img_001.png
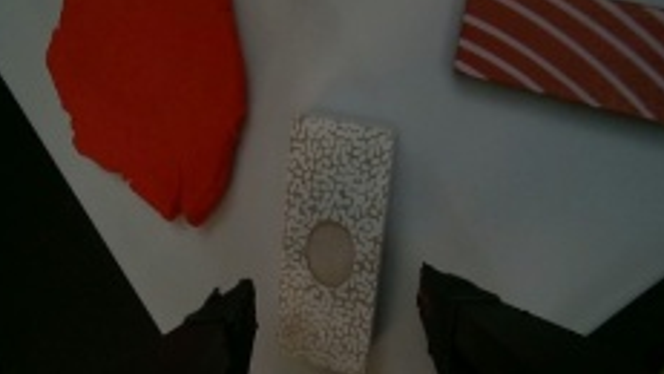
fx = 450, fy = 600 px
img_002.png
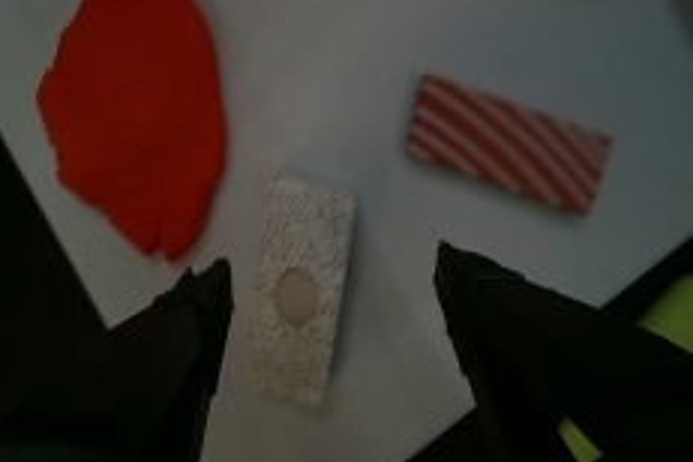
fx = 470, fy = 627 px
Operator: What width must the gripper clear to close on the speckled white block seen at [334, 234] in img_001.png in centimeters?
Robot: Looks like 3.6 centimeters.
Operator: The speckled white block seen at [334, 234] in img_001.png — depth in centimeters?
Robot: Maybe 16.8 centimeters.
